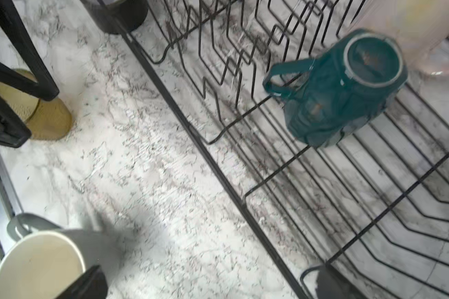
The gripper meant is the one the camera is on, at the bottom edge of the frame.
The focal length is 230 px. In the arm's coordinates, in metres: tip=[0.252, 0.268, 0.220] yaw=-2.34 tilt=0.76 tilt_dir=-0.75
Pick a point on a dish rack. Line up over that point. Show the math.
Dish rack: at (417, 206)
Where the gripper would land: (215, 244)
Offset right in the picture ≈ 0.255 m
Offset up in the picture ≈ 0.045 m
Picture right, in the arm's axes = (cos(yaw), sin(yaw)) = (cos(-2.34), sin(-2.34)) = (-0.696, -0.718)
Picture up, in the arm's axes = (-sin(yaw), cos(yaw)) = (0.718, -0.696)
Move = offset right × picture right + offset up × picture up = 0.255 × (-0.696, -0.718) + 0.045 × (0.718, -0.696) = (-0.145, -0.214) m
Goal = tip + move = (0.252, 0.268) + (-0.145, -0.214) = (0.107, 0.054) m
Distance to move = √((-0.145)² + (-0.214)²) = 0.258 m
Already lined up (within 0.02 m)? 0.258 ≥ 0.02, so no
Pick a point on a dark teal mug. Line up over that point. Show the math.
Dark teal mug: at (345, 84)
Where the gripper would land: (215, 244)
Offset right in the picture ≈ 0.110 m
Offset up in the picture ≈ 0.128 m
Picture right, in the arm's axes = (cos(yaw), sin(yaw)) = (cos(-2.34), sin(-2.34)) = (-0.696, -0.718)
Picture up, in the arm's axes = (-sin(yaw), cos(yaw)) = (0.718, -0.696)
Move = offset right × picture right + offset up × picture up = 0.110 × (-0.696, -0.718) + 0.128 × (0.718, -0.696) = (0.015, -0.168) m
Goal = tip + move = (0.252, 0.268) + (0.015, -0.168) = (0.267, 0.100) m
Distance to move = √(0.015² + (-0.168)²) = 0.169 m
Already lined up (within 0.02 m)? 0.169 ≥ 0.02, so no
